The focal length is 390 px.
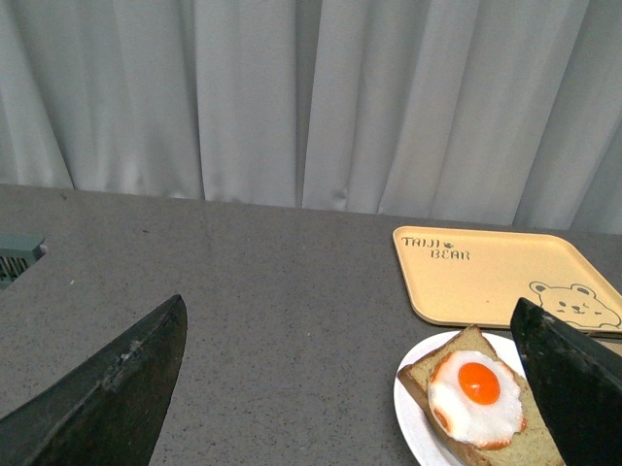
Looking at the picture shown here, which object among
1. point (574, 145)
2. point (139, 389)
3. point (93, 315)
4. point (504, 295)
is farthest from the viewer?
point (574, 145)

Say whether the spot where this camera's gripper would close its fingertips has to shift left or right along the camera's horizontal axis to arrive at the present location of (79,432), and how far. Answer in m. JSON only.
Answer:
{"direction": "left", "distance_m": 0.047}

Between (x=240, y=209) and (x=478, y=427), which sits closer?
(x=478, y=427)

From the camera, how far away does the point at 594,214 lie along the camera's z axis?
0.716m

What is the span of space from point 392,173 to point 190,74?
36.9cm

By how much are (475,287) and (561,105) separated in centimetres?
33.8

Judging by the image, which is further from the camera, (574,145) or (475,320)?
(574,145)

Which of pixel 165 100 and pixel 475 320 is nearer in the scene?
pixel 475 320

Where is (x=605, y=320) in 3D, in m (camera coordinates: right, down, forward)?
(0.398, 0.111, 0.517)

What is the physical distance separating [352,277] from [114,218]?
1.374 ft

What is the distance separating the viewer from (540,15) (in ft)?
1.755

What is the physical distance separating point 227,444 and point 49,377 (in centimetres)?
20.5

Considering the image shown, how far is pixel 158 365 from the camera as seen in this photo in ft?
0.270

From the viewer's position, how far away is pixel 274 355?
43.5cm

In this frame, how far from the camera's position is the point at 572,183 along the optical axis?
2.216ft

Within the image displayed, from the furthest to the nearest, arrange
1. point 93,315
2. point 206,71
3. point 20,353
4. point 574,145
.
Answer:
point 574,145
point 206,71
point 93,315
point 20,353

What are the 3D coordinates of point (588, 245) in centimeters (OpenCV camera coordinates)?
(49.8, 1.1, 68.9)

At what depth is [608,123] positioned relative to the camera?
61.2 centimetres

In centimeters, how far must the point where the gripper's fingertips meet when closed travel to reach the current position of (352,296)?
43.4

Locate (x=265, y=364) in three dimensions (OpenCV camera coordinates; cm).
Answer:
(-4.9, 13.8, 42.4)

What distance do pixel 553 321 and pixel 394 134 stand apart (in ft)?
1.951

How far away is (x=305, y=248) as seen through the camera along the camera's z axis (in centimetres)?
62.1

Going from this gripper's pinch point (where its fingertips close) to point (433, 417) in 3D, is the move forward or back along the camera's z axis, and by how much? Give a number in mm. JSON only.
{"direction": "forward", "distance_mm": 243}

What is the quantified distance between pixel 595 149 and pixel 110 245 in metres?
0.799

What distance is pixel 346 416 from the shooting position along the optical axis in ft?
1.241

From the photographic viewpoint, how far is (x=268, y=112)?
0.629m

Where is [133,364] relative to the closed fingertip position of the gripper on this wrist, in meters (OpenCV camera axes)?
(-0.044, 0.005, -0.029)
